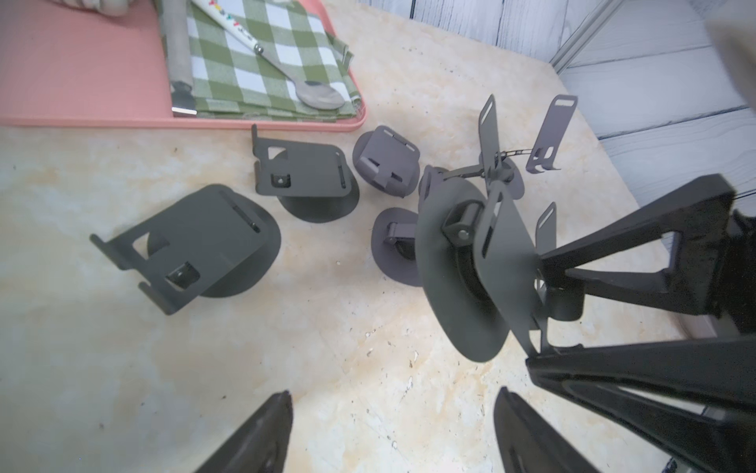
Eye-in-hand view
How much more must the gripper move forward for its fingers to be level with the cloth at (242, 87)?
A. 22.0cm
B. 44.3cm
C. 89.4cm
A. 22.0cm
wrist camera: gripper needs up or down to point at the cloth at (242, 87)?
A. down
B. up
B. up
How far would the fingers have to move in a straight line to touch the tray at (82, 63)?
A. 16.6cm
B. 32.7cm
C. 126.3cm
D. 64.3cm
B. 32.7cm
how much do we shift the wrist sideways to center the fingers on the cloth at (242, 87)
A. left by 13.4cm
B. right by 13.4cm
A. left by 13.4cm
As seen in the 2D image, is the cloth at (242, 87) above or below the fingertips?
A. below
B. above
B. above
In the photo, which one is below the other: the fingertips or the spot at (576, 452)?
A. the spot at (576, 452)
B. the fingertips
A. the spot at (576, 452)
